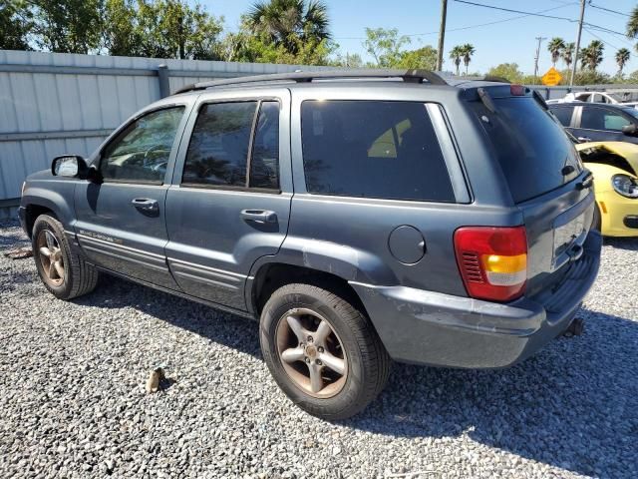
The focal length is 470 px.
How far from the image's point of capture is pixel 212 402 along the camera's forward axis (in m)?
2.79

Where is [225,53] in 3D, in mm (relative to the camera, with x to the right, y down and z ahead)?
(-4508, -8993, 22828)

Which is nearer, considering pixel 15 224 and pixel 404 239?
pixel 404 239

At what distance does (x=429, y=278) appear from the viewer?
213 cm

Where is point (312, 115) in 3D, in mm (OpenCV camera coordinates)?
(-35, -674, 2562)

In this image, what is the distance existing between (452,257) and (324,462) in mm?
1192

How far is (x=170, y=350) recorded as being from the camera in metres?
3.38

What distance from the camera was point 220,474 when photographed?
2254 mm

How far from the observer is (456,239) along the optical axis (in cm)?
205

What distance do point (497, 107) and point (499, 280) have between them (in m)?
0.90

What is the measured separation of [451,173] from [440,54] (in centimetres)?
1763

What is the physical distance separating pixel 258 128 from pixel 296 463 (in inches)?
71.9

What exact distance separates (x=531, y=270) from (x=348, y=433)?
4.17 ft

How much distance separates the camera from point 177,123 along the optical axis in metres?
3.22

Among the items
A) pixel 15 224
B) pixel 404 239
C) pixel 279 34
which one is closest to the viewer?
pixel 404 239

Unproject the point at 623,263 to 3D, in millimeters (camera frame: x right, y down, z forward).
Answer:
(3327, 267, 5156)

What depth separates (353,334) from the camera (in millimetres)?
2379

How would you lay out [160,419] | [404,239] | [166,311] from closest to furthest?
[404,239]
[160,419]
[166,311]

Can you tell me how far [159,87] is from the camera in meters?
8.90

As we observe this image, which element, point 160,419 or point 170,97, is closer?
point 160,419

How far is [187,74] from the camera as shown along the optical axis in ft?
30.2

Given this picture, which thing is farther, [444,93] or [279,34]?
[279,34]

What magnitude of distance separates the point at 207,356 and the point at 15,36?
23.3 metres
